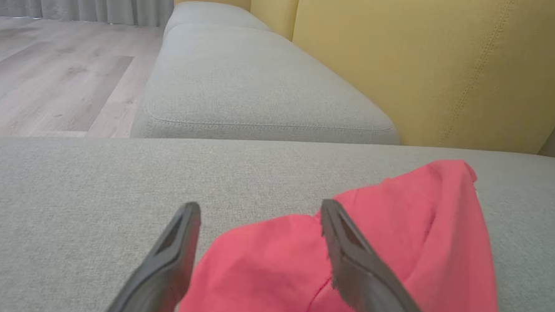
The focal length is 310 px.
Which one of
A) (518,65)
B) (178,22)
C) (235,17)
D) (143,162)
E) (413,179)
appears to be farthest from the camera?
(235,17)

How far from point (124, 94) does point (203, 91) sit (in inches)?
43.32

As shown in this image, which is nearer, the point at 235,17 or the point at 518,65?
the point at 518,65

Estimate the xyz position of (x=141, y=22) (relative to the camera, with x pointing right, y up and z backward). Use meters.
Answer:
(-1.450, 1.431, -3.288)

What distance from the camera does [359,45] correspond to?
37.10 inches

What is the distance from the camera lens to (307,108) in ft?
2.071

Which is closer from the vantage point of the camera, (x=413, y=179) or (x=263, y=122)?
(x=413, y=179)

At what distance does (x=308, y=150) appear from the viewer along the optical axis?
1.375 feet

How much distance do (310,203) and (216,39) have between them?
2.919 ft

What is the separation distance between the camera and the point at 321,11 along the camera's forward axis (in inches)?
48.24

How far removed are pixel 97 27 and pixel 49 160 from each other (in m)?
3.242

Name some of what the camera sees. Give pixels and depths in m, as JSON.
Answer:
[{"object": "garment", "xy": [295, 296], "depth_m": 0.157}]

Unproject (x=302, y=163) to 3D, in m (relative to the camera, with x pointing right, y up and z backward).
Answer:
(0.030, -0.009, -0.373)

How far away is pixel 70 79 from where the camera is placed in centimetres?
158.2

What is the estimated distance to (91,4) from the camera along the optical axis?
3.086 meters

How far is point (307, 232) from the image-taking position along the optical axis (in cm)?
19.0

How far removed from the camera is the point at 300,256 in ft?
0.563

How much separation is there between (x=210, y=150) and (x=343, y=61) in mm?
763
